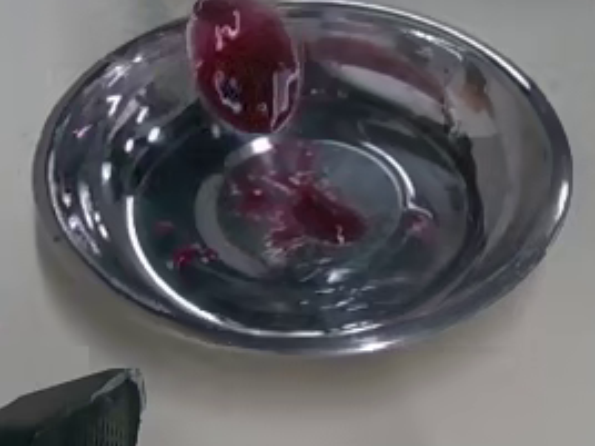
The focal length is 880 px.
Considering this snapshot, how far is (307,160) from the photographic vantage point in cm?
25.8

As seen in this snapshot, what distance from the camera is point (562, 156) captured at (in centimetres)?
22.8

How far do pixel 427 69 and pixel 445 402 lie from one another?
10.5 cm

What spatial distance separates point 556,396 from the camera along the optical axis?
202 mm

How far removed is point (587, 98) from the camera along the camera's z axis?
28.0 cm

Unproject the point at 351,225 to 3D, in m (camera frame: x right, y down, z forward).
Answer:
(0.015, 0.001, 0.242)

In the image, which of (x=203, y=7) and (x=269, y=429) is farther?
(x=203, y=7)

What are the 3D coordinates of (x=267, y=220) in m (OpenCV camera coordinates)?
(-0.008, 0.000, 0.244)

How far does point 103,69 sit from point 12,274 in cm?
6.4

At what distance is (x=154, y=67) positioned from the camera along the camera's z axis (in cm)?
26.4

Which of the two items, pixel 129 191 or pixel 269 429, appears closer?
pixel 269 429

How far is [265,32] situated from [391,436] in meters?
0.108

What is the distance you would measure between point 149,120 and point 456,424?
123mm

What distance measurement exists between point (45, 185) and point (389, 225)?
9.0 centimetres

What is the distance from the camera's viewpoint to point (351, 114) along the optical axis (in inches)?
10.48

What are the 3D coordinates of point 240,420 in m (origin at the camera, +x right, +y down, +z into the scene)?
(-0.013, 0.046, 0.202)

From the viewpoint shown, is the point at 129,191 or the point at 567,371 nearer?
the point at 567,371

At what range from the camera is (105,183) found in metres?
0.239

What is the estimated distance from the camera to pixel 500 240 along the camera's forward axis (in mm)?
226

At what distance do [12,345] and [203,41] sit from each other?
0.299 ft

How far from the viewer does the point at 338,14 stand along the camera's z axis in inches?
10.70
